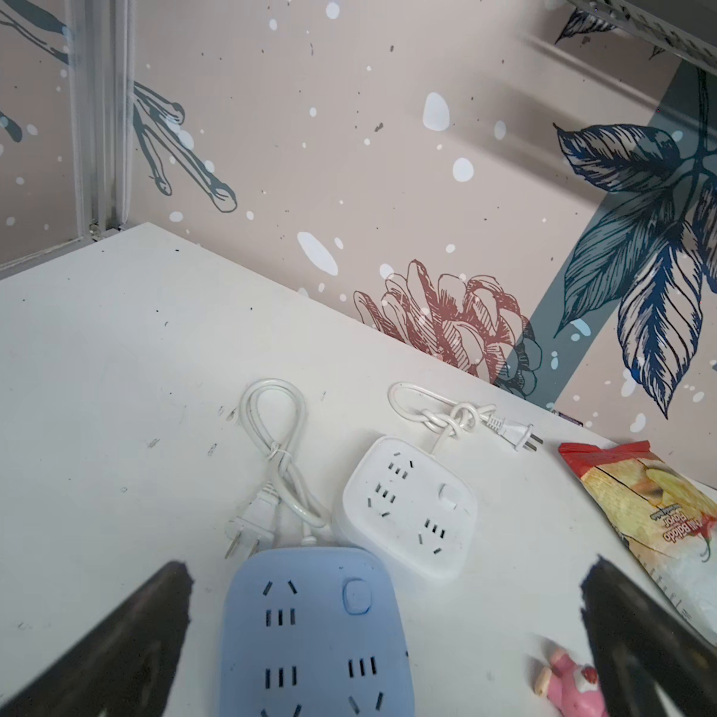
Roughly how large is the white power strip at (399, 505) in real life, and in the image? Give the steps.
True span ~ 9.6 cm
Edges: (352, 475), (468, 549)
Span in pixels = sqrt((468 - 352)**2 + (549 - 475)**2) = 138 px
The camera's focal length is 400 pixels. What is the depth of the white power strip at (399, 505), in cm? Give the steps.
Distance = focal length * true span / span in pixels = 400 * 9.6 / 138 = 27.8 cm
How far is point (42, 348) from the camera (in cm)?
31.8
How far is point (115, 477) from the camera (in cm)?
26.5
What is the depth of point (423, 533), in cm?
28.2
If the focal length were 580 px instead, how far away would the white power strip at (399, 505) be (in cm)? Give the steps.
Distance = focal length * true span / span in pixels = 580 * 9.6 / 138 = 40.3 cm
